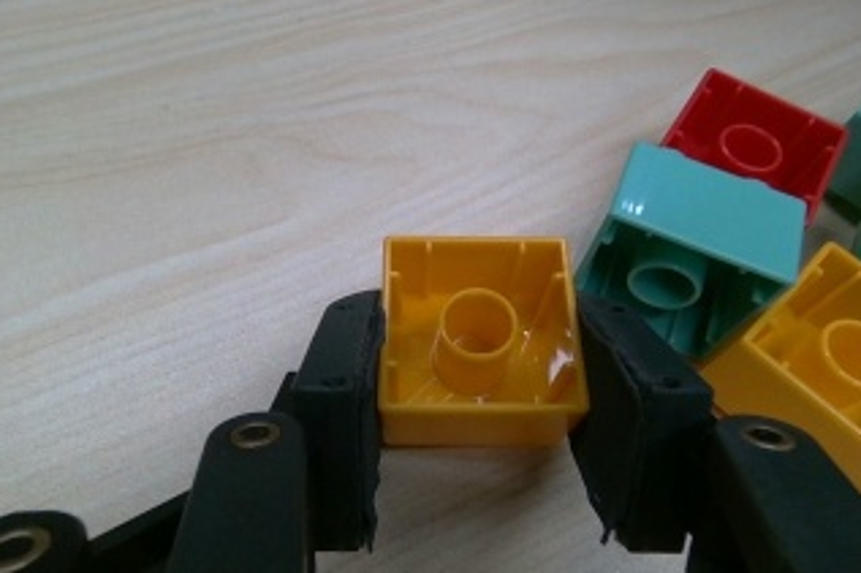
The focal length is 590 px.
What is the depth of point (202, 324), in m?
0.119
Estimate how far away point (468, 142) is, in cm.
14.7
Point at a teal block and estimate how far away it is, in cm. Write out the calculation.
Pixel: (693, 253)
Opposite edges: (608, 216), (776, 292)
Size in pixels = √((776 - 608)² + (292 - 216)²) = 184 px
Physical size ≈ 3.0 cm
Distance = focal length · physical size / size in pixels = 590 · 3.0 / 184 = 9.6 cm
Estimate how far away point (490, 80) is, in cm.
15.8
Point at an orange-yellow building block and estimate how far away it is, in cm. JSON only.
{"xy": [848, 365], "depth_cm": 10.4}
